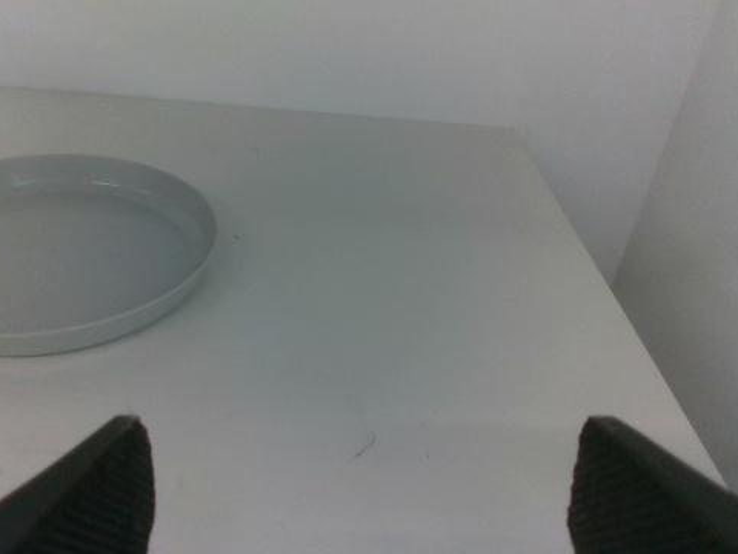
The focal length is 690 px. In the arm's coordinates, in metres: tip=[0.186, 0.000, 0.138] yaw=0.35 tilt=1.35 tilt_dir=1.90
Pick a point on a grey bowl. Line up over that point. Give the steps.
Grey bowl: at (33, 253)
Spot straight below the gripper: below the picture
Gap right in the picture ≈ -0.166 m
Gap up in the picture ≈ 0.259 m
Picture right, in the arm's axes = (cos(yaw), sin(yaw)) = (cos(0.35), sin(0.35)) = (0.939, 0.343)
Picture up, in the arm's axes = (-sin(yaw), cos(yaw)) = (-0.343, 0.939)
Move = gap right · picture right + gap up · picture up = -0.166 · (0.939, 0.343) + 0.259 · (-0.343, 0.939) = (-0.245, 0.186) m
Target = tip + move = (0.186, 0.000) + (-0.245, 0.186) = (-0.059, 0.186) m
Length of the move = √((-0.245)² + 0.186²) = 0.308 m
Lined up to begin with (within 0.02 m)? 0.308 ≥ 0.02, so no
